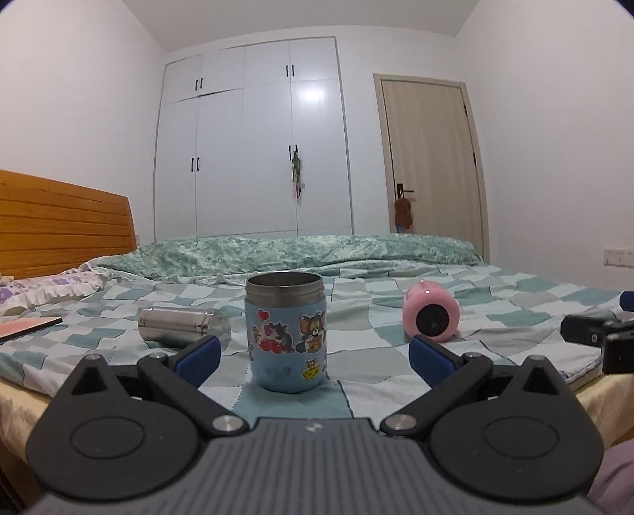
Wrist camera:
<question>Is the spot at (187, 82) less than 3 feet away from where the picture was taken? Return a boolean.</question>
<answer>false</answer>
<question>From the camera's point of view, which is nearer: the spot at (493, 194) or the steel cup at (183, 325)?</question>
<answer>the steel cup at (183, 325)</answer>
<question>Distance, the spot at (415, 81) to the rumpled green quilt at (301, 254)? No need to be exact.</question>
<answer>7 feet</answer>
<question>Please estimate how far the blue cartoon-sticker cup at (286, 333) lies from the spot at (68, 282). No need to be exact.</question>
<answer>3 feet</answer>
